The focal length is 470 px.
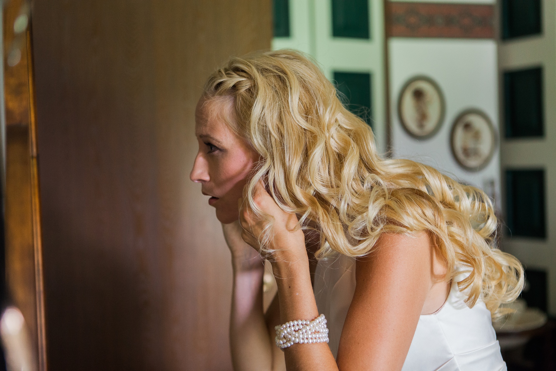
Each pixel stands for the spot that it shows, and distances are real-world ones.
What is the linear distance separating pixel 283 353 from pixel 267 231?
49 centimetres

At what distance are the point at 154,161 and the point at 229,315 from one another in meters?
0.56

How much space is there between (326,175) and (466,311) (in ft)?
1.48

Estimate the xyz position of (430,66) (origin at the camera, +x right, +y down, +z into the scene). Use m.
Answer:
(1.21, -0.94, 3.69)

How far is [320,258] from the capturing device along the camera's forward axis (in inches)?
41.6

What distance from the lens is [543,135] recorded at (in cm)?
377

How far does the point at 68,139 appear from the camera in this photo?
1.32 m

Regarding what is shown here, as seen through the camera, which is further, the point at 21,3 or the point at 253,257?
the point at 253,257

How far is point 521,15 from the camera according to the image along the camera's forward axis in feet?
12.5

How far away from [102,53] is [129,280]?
0.68 metres

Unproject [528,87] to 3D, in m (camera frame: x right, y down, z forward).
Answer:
(2.07, -0.81, 3.84)

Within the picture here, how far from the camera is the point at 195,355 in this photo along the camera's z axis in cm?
151

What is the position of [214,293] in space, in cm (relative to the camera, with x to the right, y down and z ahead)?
(-21, 36, 155)

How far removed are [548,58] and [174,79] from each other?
337cm

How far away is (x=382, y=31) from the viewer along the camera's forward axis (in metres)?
3.50

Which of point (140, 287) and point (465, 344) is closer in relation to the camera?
point (465, 344)

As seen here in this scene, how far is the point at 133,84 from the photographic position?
1402 millimetres

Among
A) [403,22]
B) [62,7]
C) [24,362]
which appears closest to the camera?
[24,362]

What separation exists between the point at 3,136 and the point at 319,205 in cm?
71

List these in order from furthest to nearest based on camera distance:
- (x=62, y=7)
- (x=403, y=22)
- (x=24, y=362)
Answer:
1. (x=403, y=22)
2. (x=62, y=7)
3. (x=24, y=362)

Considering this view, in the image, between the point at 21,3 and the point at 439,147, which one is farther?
the point at 439,147

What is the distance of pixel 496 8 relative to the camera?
3896mm

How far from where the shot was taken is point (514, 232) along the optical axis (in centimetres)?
401
